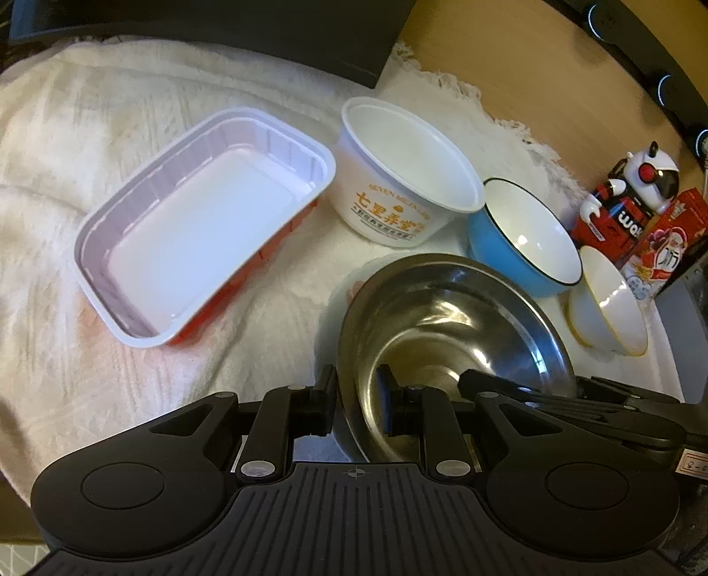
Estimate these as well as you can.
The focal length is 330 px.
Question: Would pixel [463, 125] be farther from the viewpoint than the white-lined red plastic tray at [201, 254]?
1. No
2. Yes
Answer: 2.

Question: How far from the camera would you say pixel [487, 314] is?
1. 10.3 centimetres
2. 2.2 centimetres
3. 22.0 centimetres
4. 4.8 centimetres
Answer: 3.

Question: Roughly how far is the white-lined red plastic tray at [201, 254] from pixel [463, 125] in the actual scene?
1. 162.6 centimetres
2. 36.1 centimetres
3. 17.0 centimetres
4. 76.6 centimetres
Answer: 2.

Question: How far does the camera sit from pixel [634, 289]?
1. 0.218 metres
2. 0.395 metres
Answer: 2.

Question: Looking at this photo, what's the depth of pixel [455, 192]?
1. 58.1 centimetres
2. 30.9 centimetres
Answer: 2.

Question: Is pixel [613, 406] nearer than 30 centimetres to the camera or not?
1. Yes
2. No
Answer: 1.

